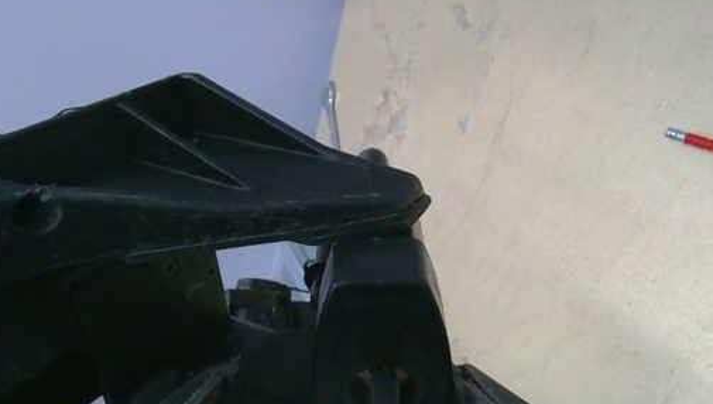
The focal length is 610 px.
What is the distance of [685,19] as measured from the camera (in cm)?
31.9

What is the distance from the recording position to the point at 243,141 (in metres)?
0.17

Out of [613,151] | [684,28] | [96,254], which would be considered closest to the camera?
[96,254]

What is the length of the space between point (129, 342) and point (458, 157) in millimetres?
370

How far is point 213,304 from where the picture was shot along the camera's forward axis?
0.20 meters

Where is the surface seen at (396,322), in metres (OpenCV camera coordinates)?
(0.008, 0.024, 0.122)

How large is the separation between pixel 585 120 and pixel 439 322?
0.29 meters

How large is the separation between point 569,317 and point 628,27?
17.3 centimetres

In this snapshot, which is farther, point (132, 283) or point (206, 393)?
point (132, 283)

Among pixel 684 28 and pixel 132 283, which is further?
pixel 684 28

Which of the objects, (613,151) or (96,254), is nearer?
(96,254)

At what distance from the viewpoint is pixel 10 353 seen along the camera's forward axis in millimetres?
149

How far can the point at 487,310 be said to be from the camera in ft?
1.47

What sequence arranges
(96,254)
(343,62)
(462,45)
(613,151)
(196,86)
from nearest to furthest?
(96,254), (196,86), (613,151), (462,45), (343,62)

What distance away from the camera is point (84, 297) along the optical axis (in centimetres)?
16.3

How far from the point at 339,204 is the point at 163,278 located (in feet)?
0.26

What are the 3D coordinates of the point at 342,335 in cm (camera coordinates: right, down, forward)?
(-0.3, 2.7, 12.4)

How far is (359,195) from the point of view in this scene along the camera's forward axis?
13.5cm

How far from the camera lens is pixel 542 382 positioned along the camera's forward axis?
0.39m

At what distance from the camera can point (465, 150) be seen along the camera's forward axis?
49.8 centimetres

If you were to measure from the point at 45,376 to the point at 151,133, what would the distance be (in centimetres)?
8.0

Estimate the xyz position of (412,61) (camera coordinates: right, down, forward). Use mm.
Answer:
(54, -134, 592)

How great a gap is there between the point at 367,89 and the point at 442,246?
9.61 inches
